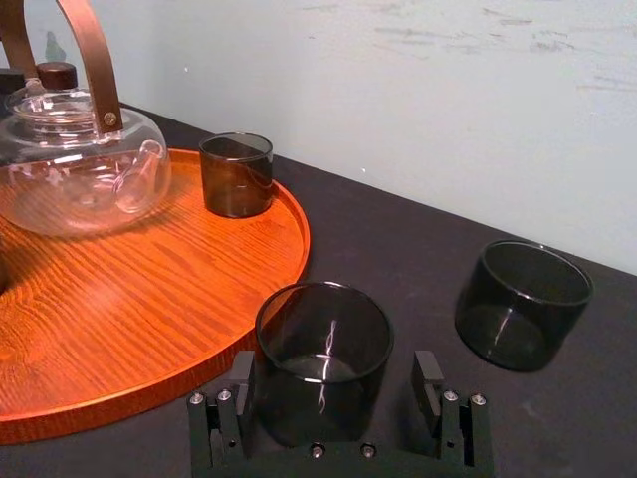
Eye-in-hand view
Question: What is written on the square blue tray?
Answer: The tray is round and orange, not square and blue, and no writing can be seen on it.

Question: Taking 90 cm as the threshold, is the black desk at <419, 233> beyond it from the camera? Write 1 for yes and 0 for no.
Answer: 0

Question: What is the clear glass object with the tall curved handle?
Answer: A glass teapot

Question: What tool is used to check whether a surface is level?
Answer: A spirit level

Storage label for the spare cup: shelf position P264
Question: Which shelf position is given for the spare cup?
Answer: P264

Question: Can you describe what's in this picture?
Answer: A black gripper is positioned around a dark glass cup on a black surface, with another dark cup to the right and a round orange tray holding a glass teapot and a cup to the left.

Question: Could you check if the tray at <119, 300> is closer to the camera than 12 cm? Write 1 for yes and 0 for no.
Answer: 0

